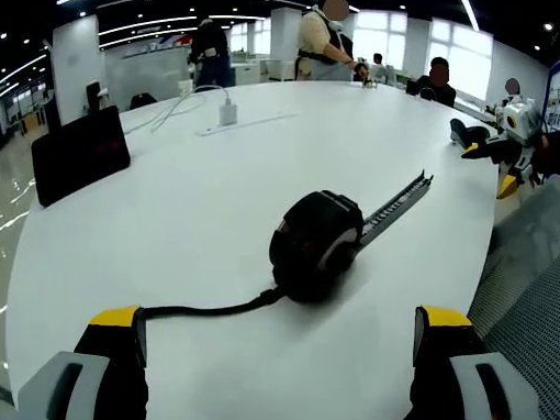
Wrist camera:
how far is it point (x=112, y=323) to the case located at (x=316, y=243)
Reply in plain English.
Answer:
Just about 5.2 in.
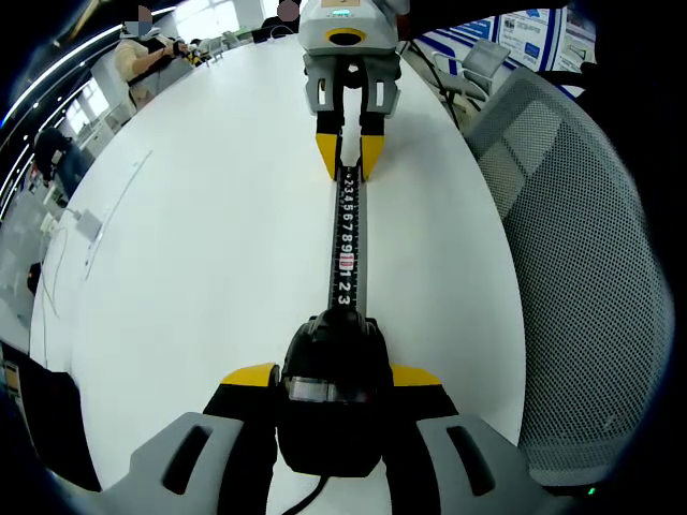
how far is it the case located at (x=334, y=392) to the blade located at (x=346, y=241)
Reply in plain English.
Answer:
Just about 5.2 in.
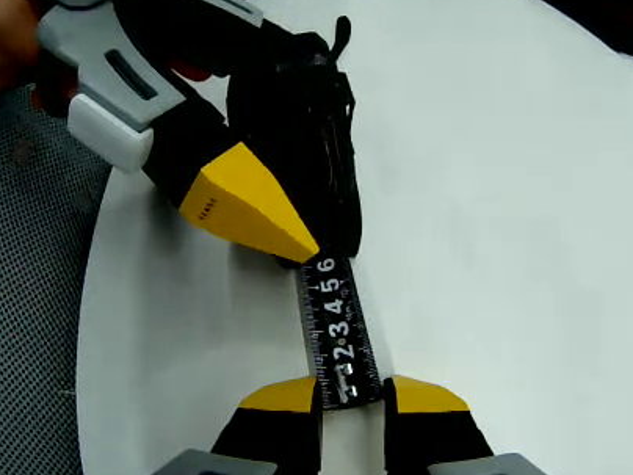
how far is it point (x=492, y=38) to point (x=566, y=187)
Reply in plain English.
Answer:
Just about 7.4 in.
